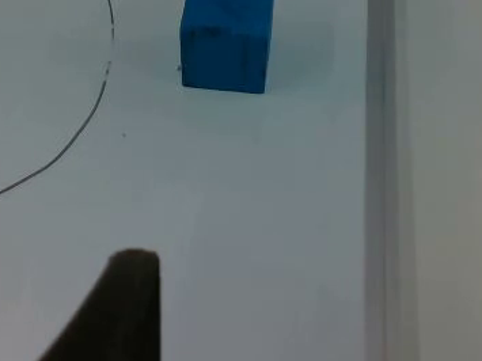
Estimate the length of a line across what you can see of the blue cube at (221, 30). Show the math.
Physical size ≈ 4.8 cm
Opposite edges: (181, 26), (270, 35)
Size in the image = √((270 − 181)² + (35 − 26)²) = 89 px
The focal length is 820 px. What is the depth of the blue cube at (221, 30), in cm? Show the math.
Depth = focal length × physical size / size in the image = 820 × 4.8 / 89 = 44.2 cm
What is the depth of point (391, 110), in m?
0.468
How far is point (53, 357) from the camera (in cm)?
8.8
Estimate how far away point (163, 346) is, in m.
0.380
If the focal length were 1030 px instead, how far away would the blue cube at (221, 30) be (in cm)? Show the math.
Depth = focal length × physical size / size in the image = 1030 × 4.8 / 89 = 55.6 cm
